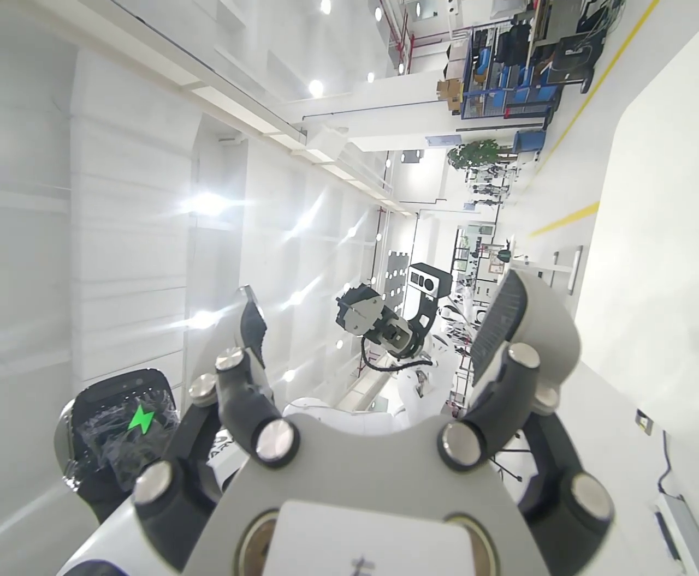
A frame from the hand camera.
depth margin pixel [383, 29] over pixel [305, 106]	1.69 m
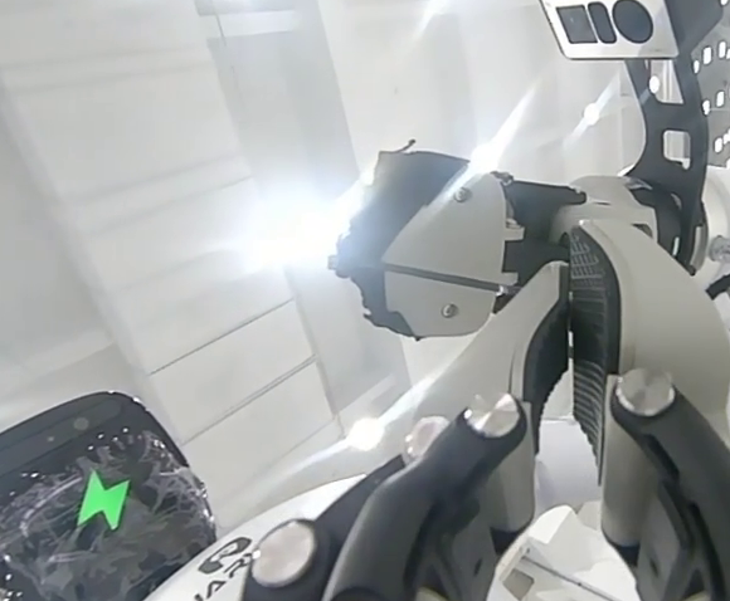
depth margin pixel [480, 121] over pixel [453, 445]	5.00 m
